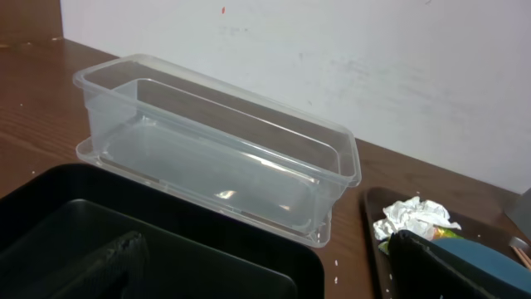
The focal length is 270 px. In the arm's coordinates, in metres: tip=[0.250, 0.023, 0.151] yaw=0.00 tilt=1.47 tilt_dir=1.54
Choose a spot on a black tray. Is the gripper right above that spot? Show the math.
Black tray: at (218, 258)
Where the gripper would land: below the image
Offset right in the image ≈ 0.002 m
Offset up in the image ≈ 0.108 m
Image right, in the arm's axes = (cos(yaw), sin(yaw)) = (cos(0.00), sin(0.00)) = (1.000, 0.000)
Image up, in the arm's axes = (-sin(yaw), cos(yaw)) = (0.000, 1.000)
Move = offset right × image right + offset up × image up = 0.002 × (1.000, 0.000) + 0.108 × (0.000, 1.000) = (0.002, 0.108) m
Target = tip + move = (0.250, 0.023) + (0.002, 0.108) = (0.252, 0.131) m
Distance to move = √(0.002² + 0.108²) = 0.108 m
Lined up (within 0.02 m)? 0.108 ≥ 0.02, so no
